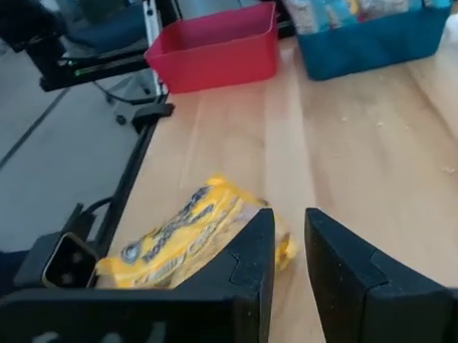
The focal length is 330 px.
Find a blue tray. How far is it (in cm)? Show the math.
Location: (397, 38)
Endpoints: (303, 59), (443, 29)
Size in the image = sqrt((443 - 303)^2 + (59 - 29)^2) = 143 px
Physical size: about 17.6 cm
Depth = focal length * physical size / size in the image = 330 * 17.6 / 143 = 40.6 cm
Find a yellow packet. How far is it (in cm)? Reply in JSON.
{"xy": [160, 259], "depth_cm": 23.9}
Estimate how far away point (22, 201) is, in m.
1.757
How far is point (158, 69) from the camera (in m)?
0.467
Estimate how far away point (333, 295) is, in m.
0.077
